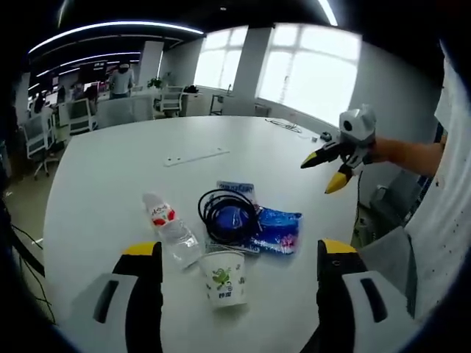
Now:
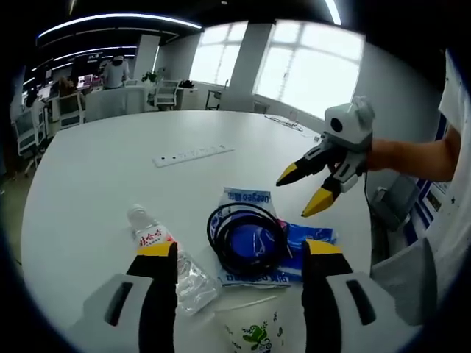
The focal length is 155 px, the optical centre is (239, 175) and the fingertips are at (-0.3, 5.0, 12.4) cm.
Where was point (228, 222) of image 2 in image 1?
[216, 203]
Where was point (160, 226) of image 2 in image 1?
[165, 204]
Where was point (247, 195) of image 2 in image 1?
[234, 186]
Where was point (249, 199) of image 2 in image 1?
[236, 190]
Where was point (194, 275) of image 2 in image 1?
[188, 239]
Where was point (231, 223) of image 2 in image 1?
[218, 204]
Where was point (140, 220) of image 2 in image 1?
[152, 200]
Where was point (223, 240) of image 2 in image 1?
[211, 216]
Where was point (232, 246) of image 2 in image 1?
[217, 221]
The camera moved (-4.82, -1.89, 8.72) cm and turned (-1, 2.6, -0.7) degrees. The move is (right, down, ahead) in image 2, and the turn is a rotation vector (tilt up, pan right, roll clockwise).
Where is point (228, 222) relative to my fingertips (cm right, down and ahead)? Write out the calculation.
Same point in image 1: (216, 203)
Lens distortion: small
Corrected for the turn = (216, 203) rotated by (1, -2.6, 0.7) degrees = (209, 200)
Disparity in y = 200 - 222 = -22 px
Pixels from centre = 200 - 175 = 25 px
Depth = (focal length * move down - pixels from centre * move ahead) / disparity = (155 * (-1.89) - 25 * 8.72) / (-22) = (-292.95 - 218) / (-22) = -510.95 / (-22) = 23.2 cm
Right of the camera ~ -1.8 cm
Down from the camera ~ 7.3 cm
From the fingertips = (right, down, depth) - fingertips = (-1.8, 7.3, 23.2) - (-0.3, 5.0, 12.4) = (-1.5, 2.3, 10.8) cm
Between the fingers? no
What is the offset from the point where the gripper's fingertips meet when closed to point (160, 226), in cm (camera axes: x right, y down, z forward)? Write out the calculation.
Same point in image 1: (165, 204)
Lens distortion: too large to triangulate
Depth by eye ~ 17.3 cm
Right of the camera ~ -10.3 cm
Down from the camera ~ 6.7 cm
From the fingertips = (right, down, depth) - fingertips = (-10.3, 6.7, 17.3) - (-0.3, 5.0, 12.4) = (-10.0, 1.7, 4.9) cm
Between the fingers? no
